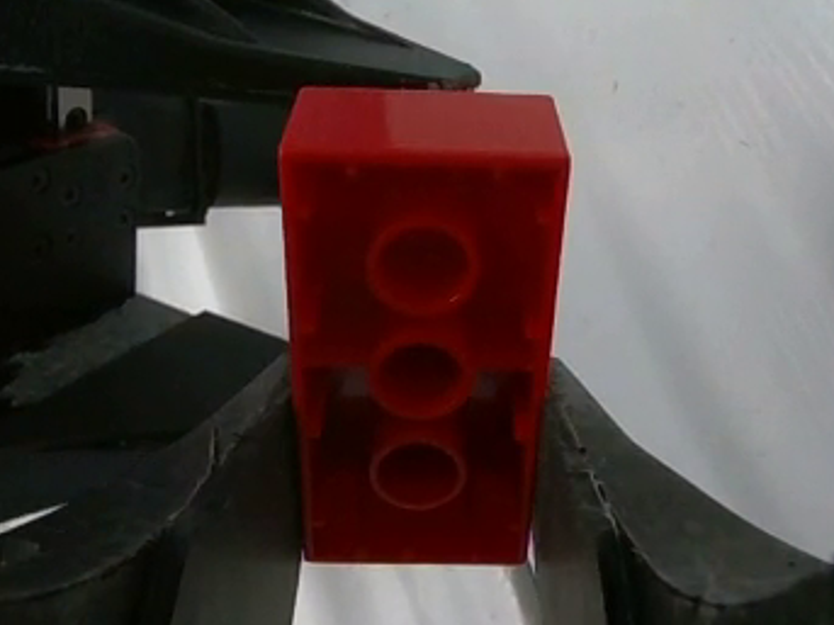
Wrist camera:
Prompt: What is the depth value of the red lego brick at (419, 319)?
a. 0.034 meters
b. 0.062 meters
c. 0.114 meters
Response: c

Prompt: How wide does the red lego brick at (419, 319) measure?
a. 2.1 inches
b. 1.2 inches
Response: b

